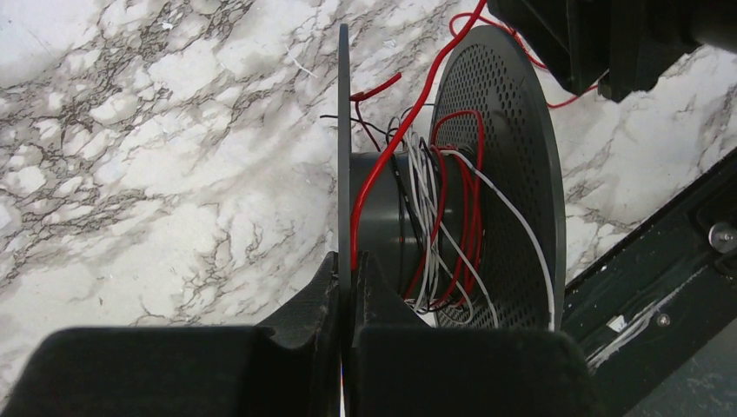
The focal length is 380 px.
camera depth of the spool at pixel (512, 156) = 141 mm.
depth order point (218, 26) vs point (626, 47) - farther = Point (218, 26).
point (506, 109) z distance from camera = 146 mm.
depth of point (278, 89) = 328 mm.
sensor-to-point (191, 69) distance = 322 mm.
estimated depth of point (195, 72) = 322 mm.
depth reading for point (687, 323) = 356 mm.
